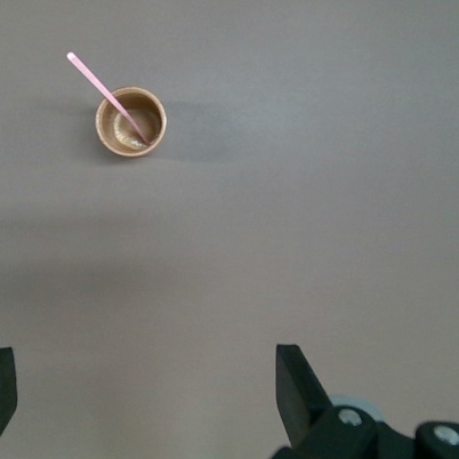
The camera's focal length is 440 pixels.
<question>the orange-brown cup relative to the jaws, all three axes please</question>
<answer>2.4 in left, 3.6 in up and 16.2 in forward to get there.</answer>
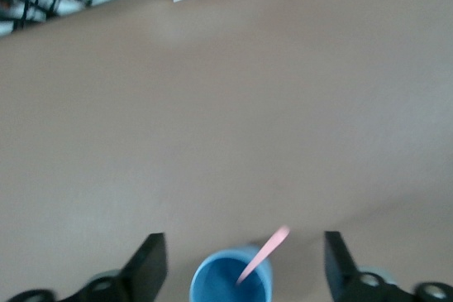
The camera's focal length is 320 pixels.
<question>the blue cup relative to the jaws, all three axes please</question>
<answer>1.9 in left, 5.4 in down and 5.9 in forward to get there.</answer>
